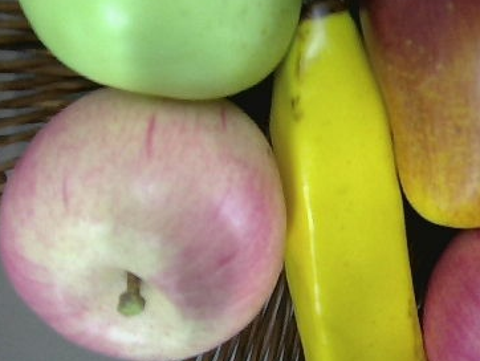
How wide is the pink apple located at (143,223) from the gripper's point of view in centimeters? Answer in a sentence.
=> I'd say 6.9cm.
